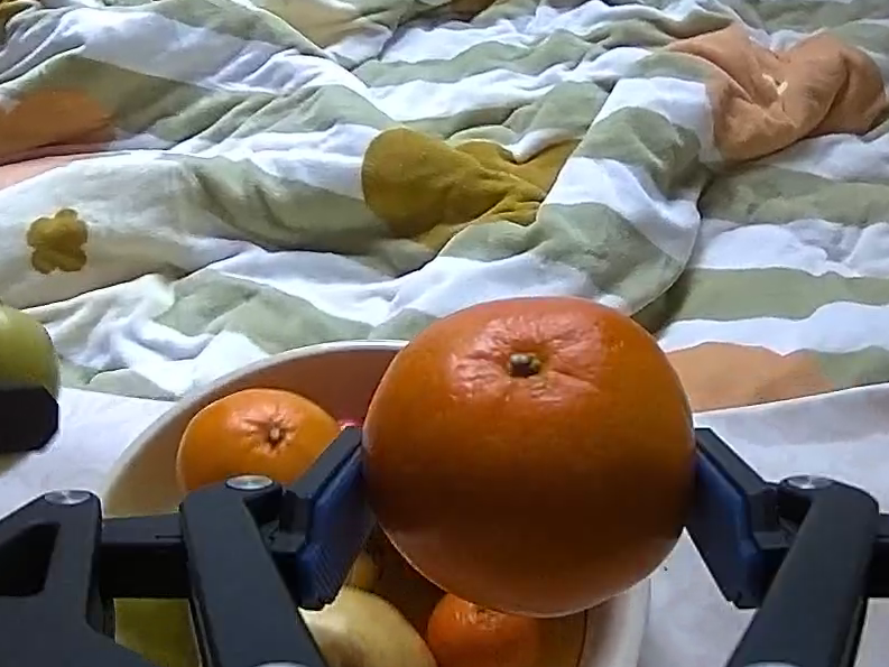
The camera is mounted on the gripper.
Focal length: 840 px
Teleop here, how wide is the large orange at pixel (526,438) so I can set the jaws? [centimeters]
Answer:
For the large orange at pixel (526,438), the width is 4.7 cm.
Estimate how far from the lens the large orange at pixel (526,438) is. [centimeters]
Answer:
Seen from the camera, the large orange at pixel (526,438) lies at a depth of 10.8 cm.
